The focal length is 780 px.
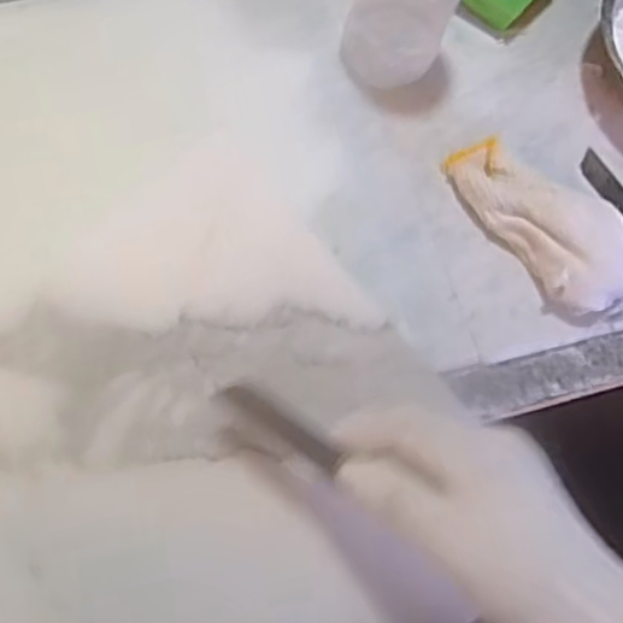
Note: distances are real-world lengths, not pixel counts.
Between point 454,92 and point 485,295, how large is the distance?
14.3 cm

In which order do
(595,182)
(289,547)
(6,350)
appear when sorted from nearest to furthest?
(6,350) < (289,547) < (595,182)

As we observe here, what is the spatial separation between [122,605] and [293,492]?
0.358 feet

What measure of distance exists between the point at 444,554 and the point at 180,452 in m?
0.145

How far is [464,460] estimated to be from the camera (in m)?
0.393

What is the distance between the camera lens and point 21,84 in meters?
0.483

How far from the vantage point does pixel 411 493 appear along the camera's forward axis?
0.387m

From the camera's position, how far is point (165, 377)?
0.429m

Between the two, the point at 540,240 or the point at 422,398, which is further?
the point at 540,240

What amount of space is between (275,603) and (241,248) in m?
0.195

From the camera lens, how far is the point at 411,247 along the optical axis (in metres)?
0.495

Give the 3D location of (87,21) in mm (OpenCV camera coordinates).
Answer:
(-155, -201, 506)

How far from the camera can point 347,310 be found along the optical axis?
0.448 meters

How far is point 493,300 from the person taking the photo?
0.496m

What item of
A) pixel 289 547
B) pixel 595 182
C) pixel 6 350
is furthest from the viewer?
pixel 595 182

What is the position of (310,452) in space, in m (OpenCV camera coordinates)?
(-0.002, 0.068, 0.410)

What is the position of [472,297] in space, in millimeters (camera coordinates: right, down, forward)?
(96, -12, 495)

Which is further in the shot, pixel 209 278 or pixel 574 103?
pixel 574 103

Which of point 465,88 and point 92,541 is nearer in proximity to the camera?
point 92,541

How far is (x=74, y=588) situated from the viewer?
1.423 feet

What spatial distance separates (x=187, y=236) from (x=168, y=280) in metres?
0.028

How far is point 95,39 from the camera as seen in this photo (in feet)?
1.642
